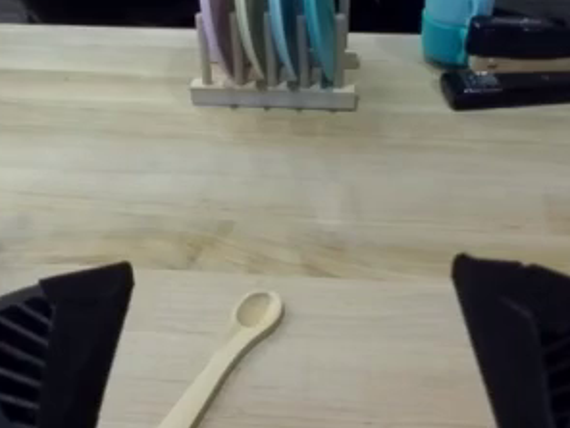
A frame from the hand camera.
Determine the distance from point (259, 118) to point (418, 76).
[A] 0.144 meters
[B] 0.098 meters
[C] 0.067 meters
[D] 0.212 meters

A

Please determine whether point (368, 396) is closer to the camera than point (270, 209).
[A] Yes
[B] No

A

Checking: how far is point (332, 253) from point (270, 209)?
[A] 0.078 meters
[B] 0.055 meters

B

farther from camera: point (418, 76) or point (233, 151)?
[A] point (418, 76)
[B] point (233, 151)

A

What distance separates point (332, 253) from the camera?
[A] 0.205 meters
[B] 0.417 meters

B

How far does the camera sit from point (147, 33)?
[A] 0.183 meters
[B] 1.221 meters
[C] 0.344 meters
[D] 0.648 meters

D

Tell me the distance from the viewpoint to point (259, 118).
[A] 0.363 meters
[B] 0.533 meters

B

